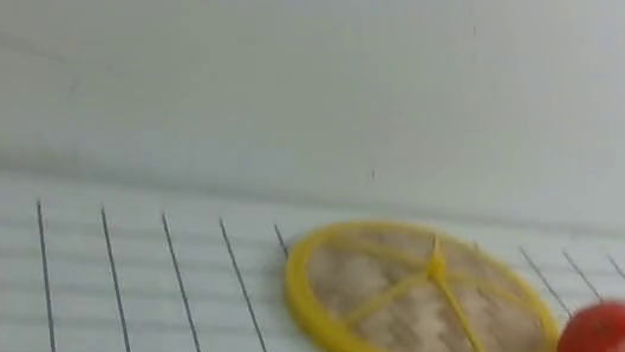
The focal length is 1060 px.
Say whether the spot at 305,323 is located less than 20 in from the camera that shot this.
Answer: no
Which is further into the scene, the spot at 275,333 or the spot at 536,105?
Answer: The spot at 536,105.
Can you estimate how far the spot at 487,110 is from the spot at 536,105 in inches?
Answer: approx 2 in
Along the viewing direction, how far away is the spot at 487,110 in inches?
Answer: 38 in.
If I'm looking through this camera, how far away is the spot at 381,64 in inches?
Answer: Roughly 36 in.
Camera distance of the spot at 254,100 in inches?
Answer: 35 in or so.
